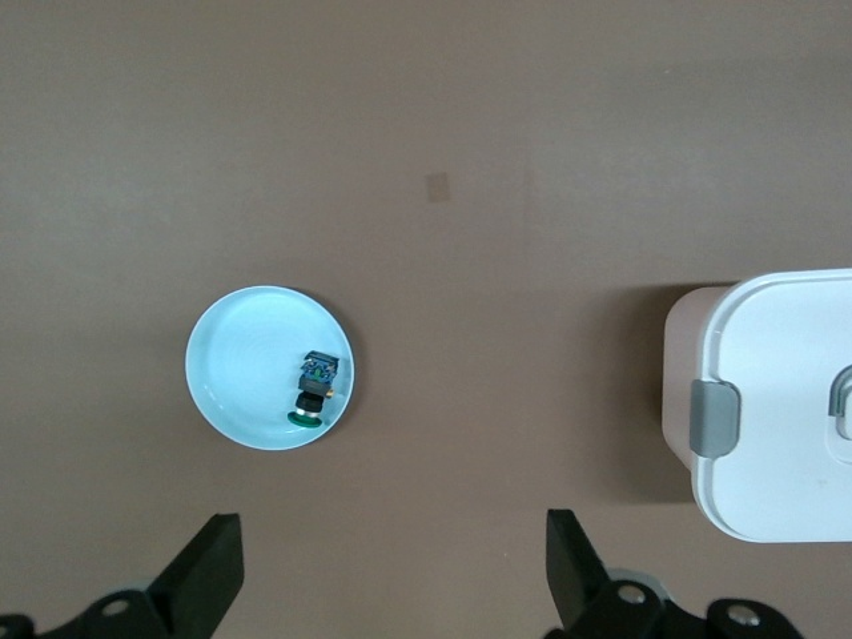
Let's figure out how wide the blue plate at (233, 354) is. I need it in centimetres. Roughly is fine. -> 19 cm.
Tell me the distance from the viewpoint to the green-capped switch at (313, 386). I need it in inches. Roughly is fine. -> 22 in.
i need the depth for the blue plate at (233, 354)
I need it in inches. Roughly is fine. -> 23 in.
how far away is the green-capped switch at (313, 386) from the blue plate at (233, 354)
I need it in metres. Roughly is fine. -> 0.10 m.
